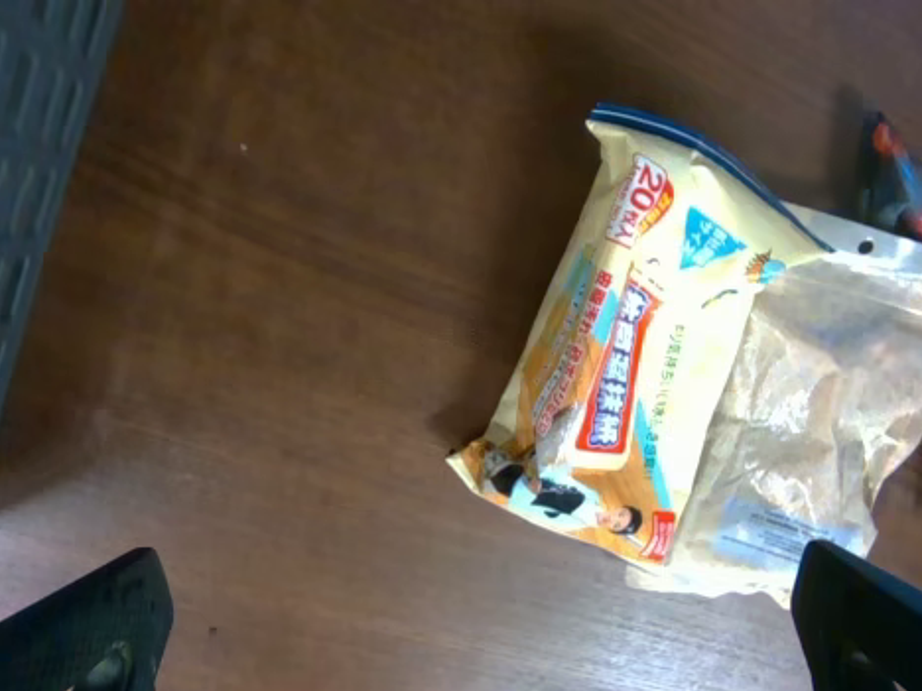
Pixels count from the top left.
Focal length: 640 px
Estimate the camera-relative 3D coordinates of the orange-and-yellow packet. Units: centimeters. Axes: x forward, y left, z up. 29.8, -4.5, -4.9
